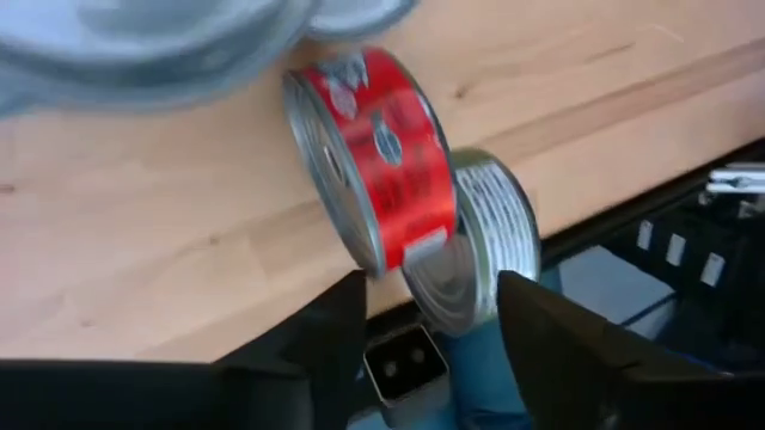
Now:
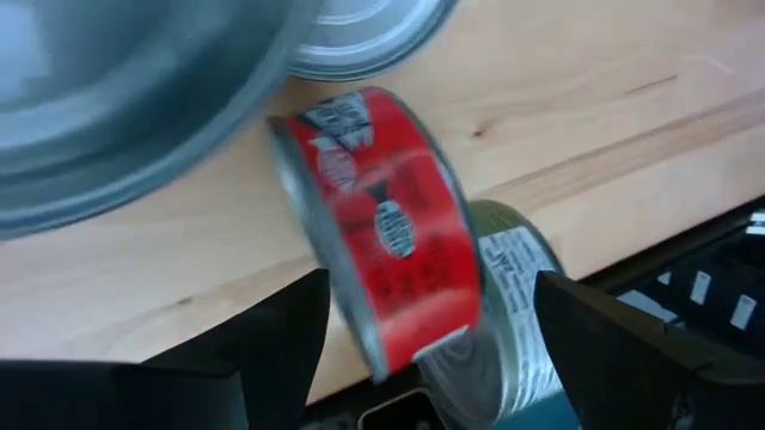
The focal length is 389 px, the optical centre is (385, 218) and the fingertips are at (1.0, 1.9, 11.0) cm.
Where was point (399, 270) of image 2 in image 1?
[393, 175]
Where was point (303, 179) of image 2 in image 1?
[316, 116]
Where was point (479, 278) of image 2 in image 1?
[454, 191]
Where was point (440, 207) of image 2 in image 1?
[421, 130]
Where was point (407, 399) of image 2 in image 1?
[408, 333]
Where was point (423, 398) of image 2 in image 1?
[421, 332]
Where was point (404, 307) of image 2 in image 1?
[396, 208]
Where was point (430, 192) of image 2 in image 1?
[414, 120]
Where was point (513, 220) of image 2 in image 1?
[487, 158]
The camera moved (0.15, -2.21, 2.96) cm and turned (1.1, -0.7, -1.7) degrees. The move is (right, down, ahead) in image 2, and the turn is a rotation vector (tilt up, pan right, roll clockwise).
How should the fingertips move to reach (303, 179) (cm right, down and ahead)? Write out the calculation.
Same point in image 1: (316, 116)
Lens distortion: small
With the camera's turn undone = (316, 116) rotated by (-1.1, 0.7, 1.7) degrees = (324, 122)
Shift in y = 122 - 179 = -57 px
Pixels from centre = 122 - 218 = -96 px
Depth = (focal length * move down - pixels from centre * move ahead) / shift = (389 * (-2.21) - (-96) * 2.96) / (-57) = (-859.69 - (-284.16)) / (-57) = -575.53 / (-57) = 10.1 cm
Right of the camera = (x - centre x) * depth / focal length = (303 - 385) * 10.1 / 389 = -2.1 cm
Down from the camera = (y - centre y) * depth / focal length = (179 - 218) * 10.1 / 389 = -1.0 cm
Offset = (right, down, depth) - fingertips = (-2.1, -1.0, 10.1) - (1.0, 1.9, 11.0) = (-3.1, -2.9, -0.9) cm
Is that point where the fingertips would close? no
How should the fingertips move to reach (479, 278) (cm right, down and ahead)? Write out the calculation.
Same point in image 1: (454, 191)
Lens distortion: small
With the camera's turn undone = (454, 191) rotated by (-1.1, 0.7, 1.7) degrees = (459, 201)
Shift in y = 201 - 278 = -77 px
Pixels from centre = 201 - 218 = -17 px
Depth = (focal length * move down - pixels from centre * move ahead) / shift = (389 * (-2.21) - (-17) * 2.96) / (-77) = (-859.69 - (-50.32)) / (-77) = -809.37 / (-77) = 10.5 cm
Right of the camera = (x - centre x) * depth / focal length = (479 - 385) * 10.5 / 389 = 2.5 cm
Down from the camera = (y - centre y) * depth / focal length = (278 - 218) * 10.5 / 389 = 1.6 cm
Offset = (right, down, depth) - fingertips = (2.5, 1.6, 10.5) - (1.0, 1.9, 11.0) = (1.5, -0.3, -0.5) cm
Is that point where the fingertips would close? yes
